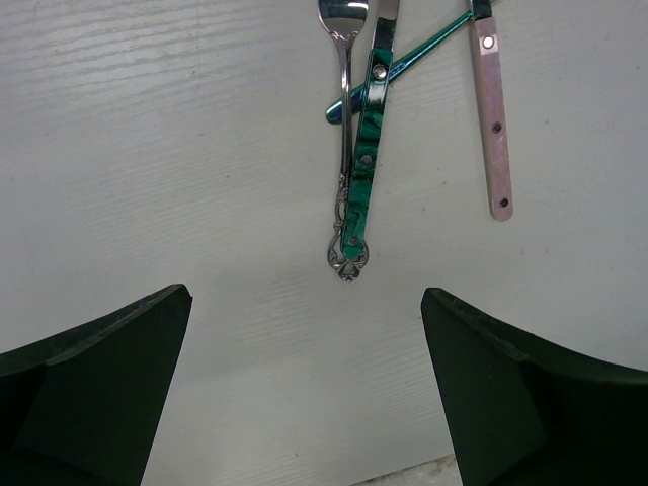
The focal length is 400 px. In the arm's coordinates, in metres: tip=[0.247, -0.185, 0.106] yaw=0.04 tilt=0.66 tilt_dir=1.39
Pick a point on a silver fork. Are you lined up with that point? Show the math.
Silver fork: pixel (342, 17)
Where the gripper would land if lowered straight down: (285, 241)
Offset right in the image: about 0.031 m
Offset up in the image: about 0.121 m
Image right, in the arm's axes = (cos(yaw), sin(yaw)) = (cos(0.04), sin(0.04)) = (0.999, 0.040)
Image up, in the arm's axes = (-sin(yaw), cos(yaw)) = (-0.040, 0.999)
Move = offset right * image right + offset up * image up = 0.031 * (0.999, 0.040) + 0.121 * (-0.040, 0.999) = (0.026, 0.122) m
Goal = tip + move = (0.247, -0.185) + (0.026, 0.122) = (0.273, -0.063) m
Distance to move = sqrt(0.026^2 + 0.122^2) = 0.125 m
Lined up (within 0.02 m)? 0.125 >= 0.02, so no
